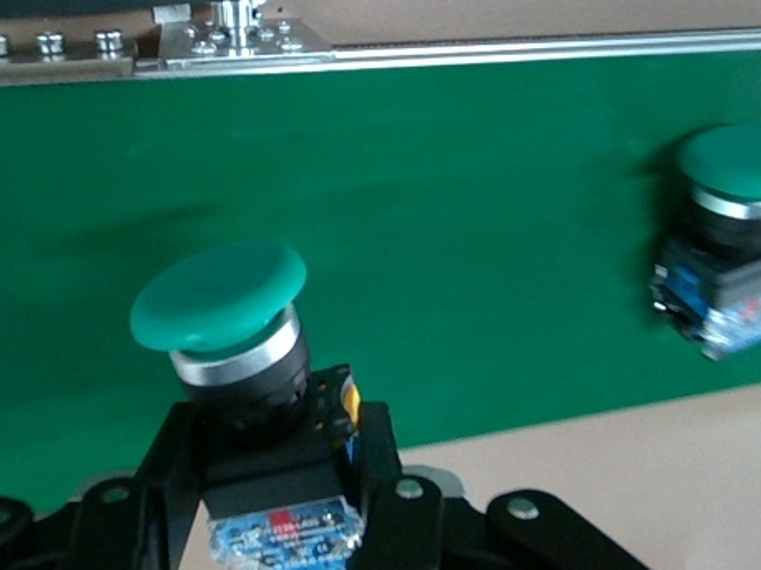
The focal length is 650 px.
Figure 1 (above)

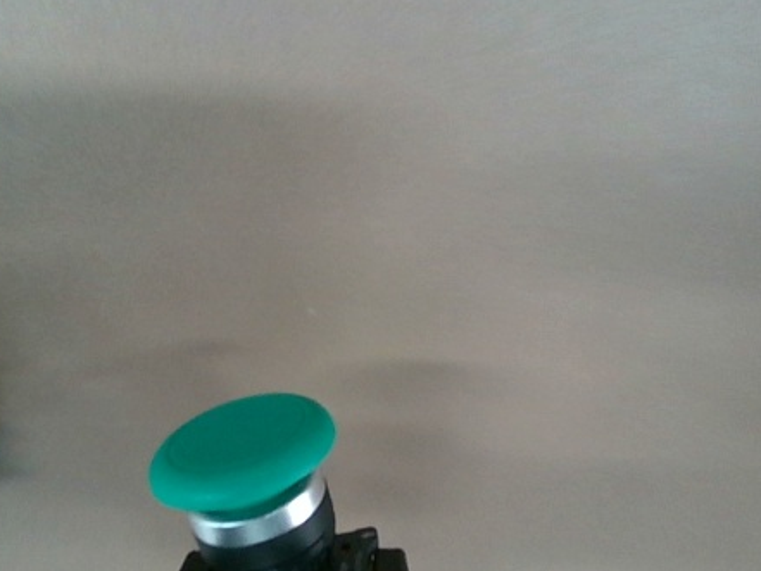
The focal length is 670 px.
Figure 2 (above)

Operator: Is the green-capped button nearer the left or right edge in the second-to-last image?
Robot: left
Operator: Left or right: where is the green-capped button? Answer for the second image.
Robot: left
